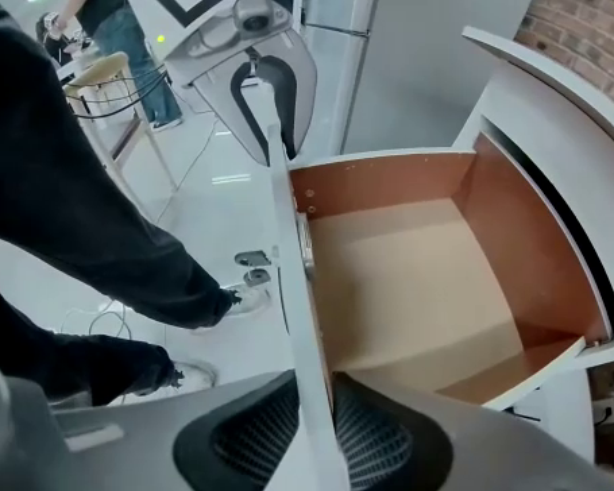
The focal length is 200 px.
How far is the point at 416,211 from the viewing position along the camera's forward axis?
0.304 m

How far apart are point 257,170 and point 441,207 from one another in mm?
964

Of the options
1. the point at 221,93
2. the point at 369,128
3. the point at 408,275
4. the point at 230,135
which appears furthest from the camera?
the point at 230,135

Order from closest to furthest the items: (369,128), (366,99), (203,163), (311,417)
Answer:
(311,417), (366,99), (369,128), (203,163)

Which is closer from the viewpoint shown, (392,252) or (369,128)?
(392,252)

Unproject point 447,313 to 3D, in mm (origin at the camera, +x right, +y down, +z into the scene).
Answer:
(181, 84, 218)

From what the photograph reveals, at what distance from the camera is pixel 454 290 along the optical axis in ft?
0.763

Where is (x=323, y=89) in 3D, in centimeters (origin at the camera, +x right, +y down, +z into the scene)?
(4.5, -50.0, 58.2)

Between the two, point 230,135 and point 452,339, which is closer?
point 452,339

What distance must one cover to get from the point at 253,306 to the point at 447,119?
3.063 ft

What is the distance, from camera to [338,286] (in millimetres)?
261

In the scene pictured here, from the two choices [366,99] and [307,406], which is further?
[366,99]

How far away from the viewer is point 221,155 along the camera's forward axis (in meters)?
1.132

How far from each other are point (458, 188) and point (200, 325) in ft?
2.264

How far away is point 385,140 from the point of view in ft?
2.100

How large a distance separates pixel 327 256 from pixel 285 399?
0.701 feet

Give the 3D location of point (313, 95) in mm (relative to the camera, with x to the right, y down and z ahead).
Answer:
(5, -137, 168)

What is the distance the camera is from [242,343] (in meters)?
0.602

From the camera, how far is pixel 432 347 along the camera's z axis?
0.200 meters

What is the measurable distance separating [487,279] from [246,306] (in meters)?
0.622

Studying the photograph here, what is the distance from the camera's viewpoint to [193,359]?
563mm

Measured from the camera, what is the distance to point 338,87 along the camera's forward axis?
0.492 meters

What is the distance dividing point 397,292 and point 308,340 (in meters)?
0.186
